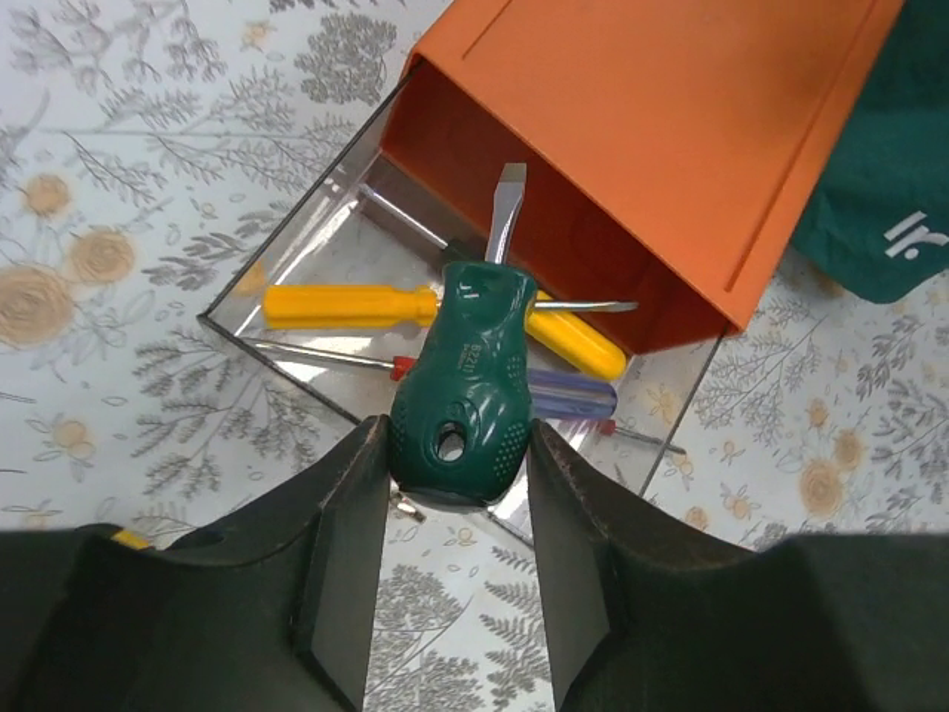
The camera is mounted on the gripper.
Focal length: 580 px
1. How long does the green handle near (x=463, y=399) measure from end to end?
6.0 cm
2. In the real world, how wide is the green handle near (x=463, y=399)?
2.9 cm
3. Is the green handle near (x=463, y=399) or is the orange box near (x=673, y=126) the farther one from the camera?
The orange box
